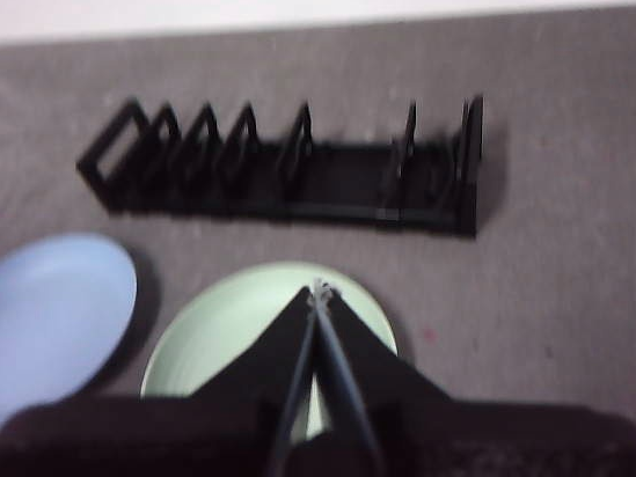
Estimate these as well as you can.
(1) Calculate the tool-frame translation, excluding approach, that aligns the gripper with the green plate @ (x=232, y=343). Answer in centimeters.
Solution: left: 7.7; down: 20.8
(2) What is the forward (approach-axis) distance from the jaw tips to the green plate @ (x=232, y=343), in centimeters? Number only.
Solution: 26.0
